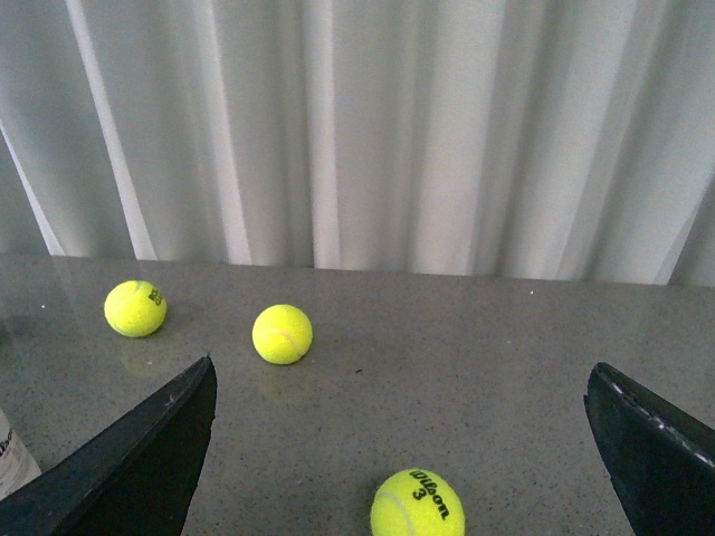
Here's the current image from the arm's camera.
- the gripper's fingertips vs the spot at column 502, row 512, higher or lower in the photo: higher
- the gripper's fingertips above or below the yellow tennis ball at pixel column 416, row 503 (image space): above
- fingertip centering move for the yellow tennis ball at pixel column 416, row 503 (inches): right by 1.2; down by 8.3
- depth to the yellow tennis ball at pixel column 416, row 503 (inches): 11.7
